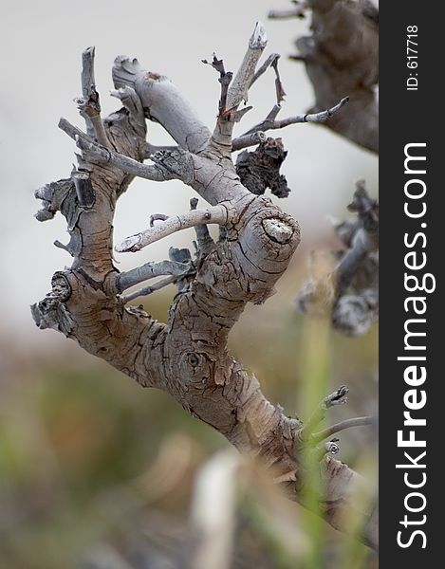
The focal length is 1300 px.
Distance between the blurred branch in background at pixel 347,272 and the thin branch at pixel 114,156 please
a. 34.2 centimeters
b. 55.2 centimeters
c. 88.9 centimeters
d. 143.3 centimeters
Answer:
a. 34.2 centimeters
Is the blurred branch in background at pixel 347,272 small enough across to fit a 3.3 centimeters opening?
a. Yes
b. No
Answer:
b. No
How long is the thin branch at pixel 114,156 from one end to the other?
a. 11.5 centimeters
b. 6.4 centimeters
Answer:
b. 6.4 centimeters
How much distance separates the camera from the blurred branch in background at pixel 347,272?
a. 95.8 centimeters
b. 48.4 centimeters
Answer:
a. 95.8 centimeters
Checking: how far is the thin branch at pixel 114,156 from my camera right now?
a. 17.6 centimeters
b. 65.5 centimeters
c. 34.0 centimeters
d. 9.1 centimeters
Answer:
b. 65.5 centimeters
